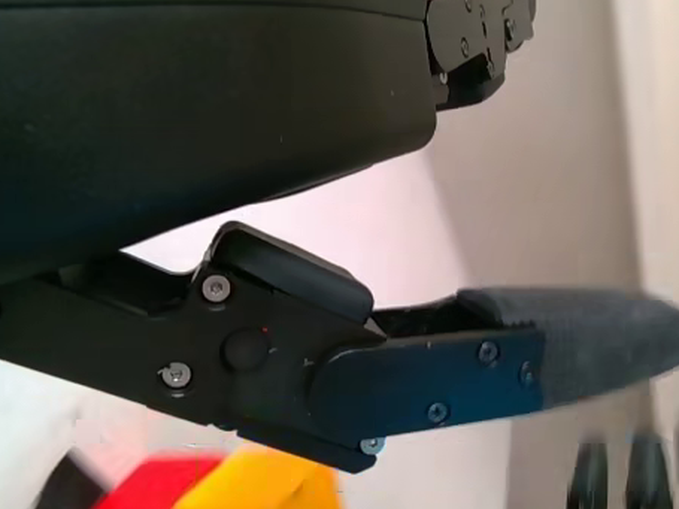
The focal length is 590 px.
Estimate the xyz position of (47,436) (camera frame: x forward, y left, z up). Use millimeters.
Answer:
(233, 113, -71)

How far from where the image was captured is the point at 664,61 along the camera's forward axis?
53.0 centimetres

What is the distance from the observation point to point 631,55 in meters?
0.539

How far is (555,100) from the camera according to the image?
0.609 m

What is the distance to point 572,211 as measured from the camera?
26.90 inches

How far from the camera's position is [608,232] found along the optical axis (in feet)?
2.235

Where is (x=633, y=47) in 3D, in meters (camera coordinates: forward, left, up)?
(0.534, -0.277, 0.196)

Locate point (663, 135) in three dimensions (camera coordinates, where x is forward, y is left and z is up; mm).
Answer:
(571, -328, 121)

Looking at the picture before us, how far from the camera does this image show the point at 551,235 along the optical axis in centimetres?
71.5

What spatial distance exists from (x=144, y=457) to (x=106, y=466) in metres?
0.021

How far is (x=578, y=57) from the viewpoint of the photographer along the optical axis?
22.61 inches

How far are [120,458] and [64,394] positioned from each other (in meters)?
0.042

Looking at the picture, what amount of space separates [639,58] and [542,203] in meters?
0.203

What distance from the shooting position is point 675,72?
53.3cm

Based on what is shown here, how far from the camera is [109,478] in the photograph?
257 mm
